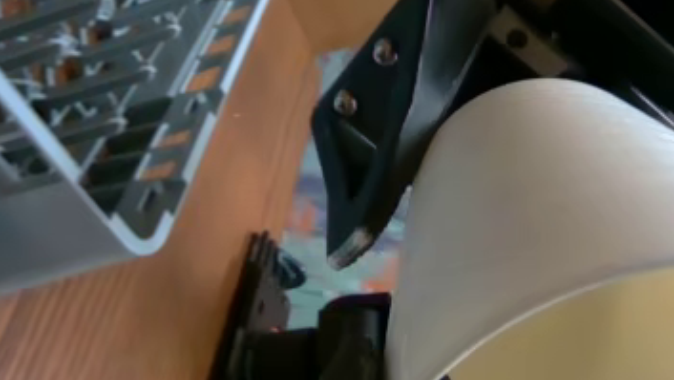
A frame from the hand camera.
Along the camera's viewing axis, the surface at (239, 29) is 0.531 m out.
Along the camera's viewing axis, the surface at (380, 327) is 0.483 m out.
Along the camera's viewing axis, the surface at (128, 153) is 0.444 m out.
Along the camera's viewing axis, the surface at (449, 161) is 0.123 m out.
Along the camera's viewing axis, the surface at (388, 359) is 0.086 m out.
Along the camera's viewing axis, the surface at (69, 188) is 0.308 m out.
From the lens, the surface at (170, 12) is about 0.510 m away.
